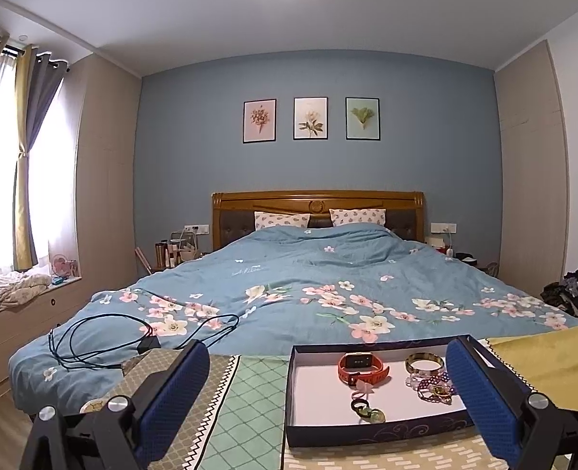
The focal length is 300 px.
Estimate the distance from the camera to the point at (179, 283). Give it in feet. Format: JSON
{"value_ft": 4.0}

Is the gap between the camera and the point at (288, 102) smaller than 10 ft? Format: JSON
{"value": true}

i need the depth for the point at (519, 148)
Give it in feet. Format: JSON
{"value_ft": 6.2}

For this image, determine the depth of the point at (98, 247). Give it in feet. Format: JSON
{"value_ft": 7.2}

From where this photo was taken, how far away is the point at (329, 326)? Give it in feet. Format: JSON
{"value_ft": 2.2}

